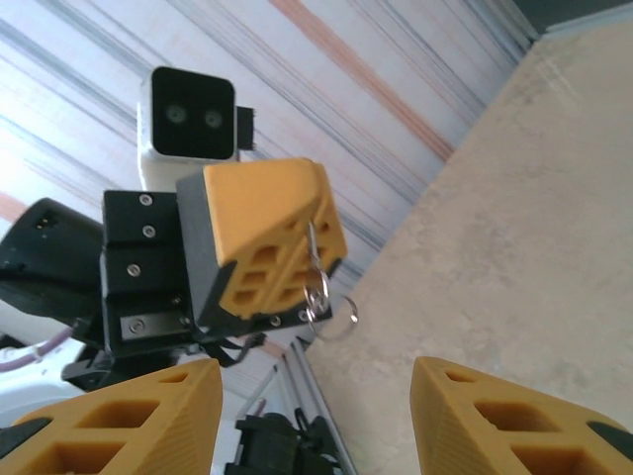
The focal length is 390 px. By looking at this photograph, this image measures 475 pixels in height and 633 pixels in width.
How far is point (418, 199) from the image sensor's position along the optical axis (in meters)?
0.72

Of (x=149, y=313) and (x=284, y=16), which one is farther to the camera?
(x=284, y=16)

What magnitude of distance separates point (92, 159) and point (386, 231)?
537mm

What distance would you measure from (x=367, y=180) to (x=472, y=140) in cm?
19.8

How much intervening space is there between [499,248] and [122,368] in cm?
44.3

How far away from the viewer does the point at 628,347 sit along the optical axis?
327 millimetres

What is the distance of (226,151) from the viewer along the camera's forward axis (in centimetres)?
19.8

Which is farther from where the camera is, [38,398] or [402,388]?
[402,388]

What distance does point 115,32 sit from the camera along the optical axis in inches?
22.89

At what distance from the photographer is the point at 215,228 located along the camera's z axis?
0.401 ft

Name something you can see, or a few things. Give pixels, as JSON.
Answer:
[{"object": "key ring", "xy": [318, 289]}]

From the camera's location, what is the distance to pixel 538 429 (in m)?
0.07

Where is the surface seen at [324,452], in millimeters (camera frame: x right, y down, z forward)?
(15, 295, 525)

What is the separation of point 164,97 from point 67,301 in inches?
5.11

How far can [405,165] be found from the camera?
2.491 feet

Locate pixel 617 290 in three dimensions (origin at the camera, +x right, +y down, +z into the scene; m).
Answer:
(0.282, 0.051, 0.358)

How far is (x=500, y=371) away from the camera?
406 mm
